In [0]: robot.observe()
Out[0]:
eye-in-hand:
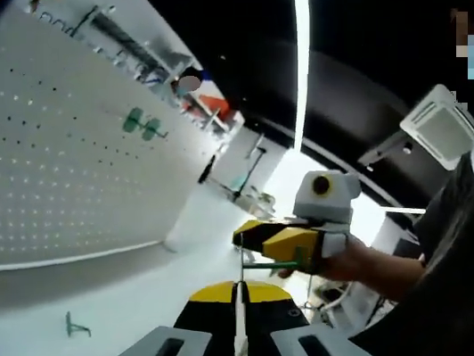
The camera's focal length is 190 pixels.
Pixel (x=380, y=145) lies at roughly 286 cm from the camera.
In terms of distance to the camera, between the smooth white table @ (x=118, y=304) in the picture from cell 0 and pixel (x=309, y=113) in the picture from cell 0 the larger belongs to pixel (x=309, y=113) in the picture from cell 0.
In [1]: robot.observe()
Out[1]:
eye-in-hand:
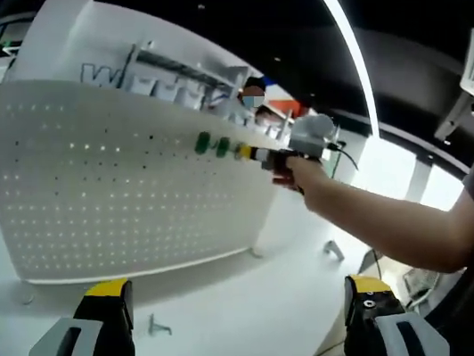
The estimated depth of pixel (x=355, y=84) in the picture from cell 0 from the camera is 205 cm.
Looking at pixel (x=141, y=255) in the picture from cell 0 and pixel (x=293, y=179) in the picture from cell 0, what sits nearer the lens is pixel (x=141, y=255) in the picture from cell 0.
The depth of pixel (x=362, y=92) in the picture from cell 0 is 209 cm.
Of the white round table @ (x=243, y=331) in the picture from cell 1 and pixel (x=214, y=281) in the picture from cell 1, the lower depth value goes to the white round table @ (x=243, y=331) in the picture from cell 1.
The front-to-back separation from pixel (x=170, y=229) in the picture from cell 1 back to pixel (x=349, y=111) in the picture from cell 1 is 373 cm.
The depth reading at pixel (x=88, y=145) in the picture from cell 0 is 22 cm.
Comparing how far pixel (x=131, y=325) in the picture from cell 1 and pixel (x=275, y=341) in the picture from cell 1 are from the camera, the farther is pixel (x=275, y=341) in the picture from cell 1.
